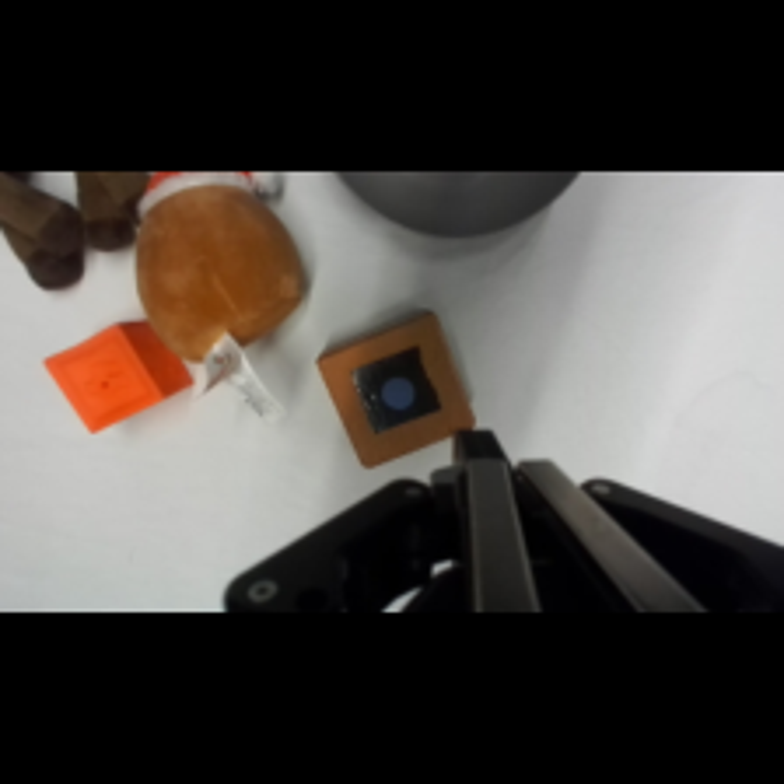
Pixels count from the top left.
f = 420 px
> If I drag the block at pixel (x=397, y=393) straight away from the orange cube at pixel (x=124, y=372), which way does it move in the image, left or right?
right
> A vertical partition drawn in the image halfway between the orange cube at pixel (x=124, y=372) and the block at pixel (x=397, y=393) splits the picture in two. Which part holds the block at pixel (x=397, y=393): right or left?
right
